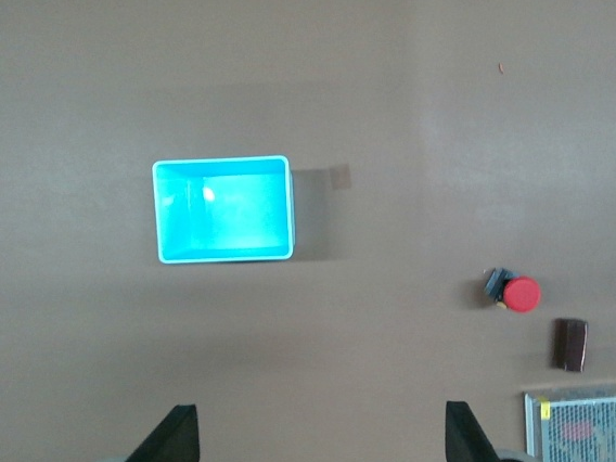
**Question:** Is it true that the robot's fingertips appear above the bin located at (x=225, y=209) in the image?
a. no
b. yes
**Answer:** a

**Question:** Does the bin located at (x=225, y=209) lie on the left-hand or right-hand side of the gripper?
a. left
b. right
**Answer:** a

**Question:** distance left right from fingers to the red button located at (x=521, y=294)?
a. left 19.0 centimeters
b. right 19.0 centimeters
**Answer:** b

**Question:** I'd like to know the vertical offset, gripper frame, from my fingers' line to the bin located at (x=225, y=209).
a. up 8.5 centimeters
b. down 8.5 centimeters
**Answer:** a

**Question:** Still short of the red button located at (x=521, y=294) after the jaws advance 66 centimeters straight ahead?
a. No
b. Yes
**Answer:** a

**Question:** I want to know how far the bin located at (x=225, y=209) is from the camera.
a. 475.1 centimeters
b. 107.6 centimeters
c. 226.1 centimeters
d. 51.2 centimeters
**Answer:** d

